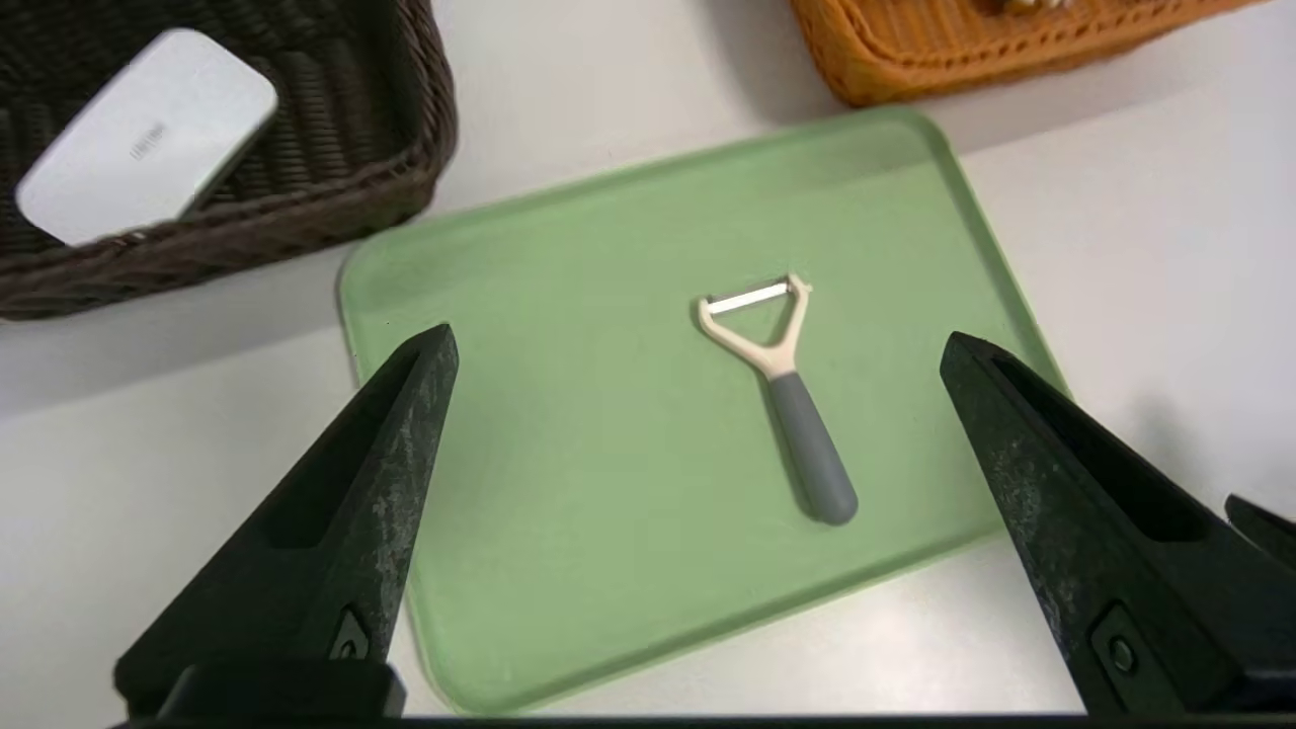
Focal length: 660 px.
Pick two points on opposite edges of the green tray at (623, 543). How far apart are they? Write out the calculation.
True span ≈ 27.3 cm
Opposite edges: (647, 166), (768, 619)
Span in the image = √((768 − 647)² + (619 − 166)²) = 469 px
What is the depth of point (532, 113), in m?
0.422
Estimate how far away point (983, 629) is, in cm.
35.1
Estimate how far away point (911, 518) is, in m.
0.362
